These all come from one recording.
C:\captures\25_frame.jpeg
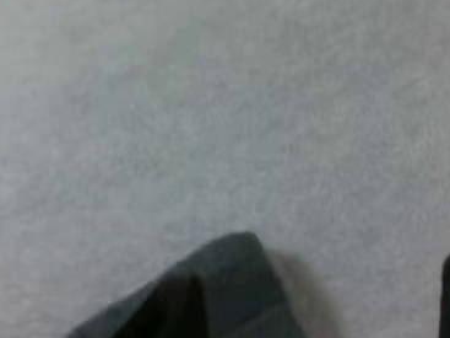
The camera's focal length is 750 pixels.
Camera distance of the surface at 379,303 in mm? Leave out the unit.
419

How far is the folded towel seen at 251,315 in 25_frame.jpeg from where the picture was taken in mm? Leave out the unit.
420

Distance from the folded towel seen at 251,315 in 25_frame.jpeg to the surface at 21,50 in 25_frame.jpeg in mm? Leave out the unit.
277

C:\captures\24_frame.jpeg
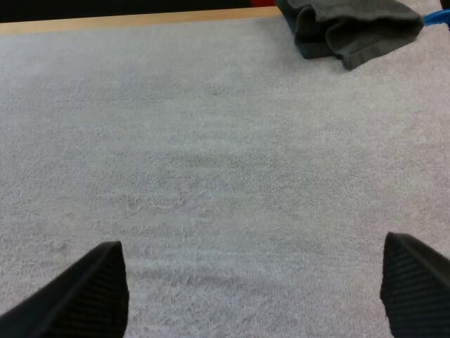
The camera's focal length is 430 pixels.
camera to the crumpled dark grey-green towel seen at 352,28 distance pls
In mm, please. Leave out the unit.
542

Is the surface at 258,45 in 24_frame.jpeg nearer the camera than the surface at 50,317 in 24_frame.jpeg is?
No

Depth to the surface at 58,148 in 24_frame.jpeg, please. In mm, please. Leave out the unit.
518

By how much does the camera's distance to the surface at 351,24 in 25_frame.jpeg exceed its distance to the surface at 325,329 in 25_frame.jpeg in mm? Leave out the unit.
82

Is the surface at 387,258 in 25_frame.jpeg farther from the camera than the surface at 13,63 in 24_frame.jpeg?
No

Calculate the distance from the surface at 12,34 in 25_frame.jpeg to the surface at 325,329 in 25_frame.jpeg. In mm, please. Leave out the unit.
325

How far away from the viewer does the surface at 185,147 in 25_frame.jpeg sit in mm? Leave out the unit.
496

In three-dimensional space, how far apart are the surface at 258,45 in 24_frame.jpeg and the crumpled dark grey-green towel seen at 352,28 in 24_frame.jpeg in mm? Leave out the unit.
134

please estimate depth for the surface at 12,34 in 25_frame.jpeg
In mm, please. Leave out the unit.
573

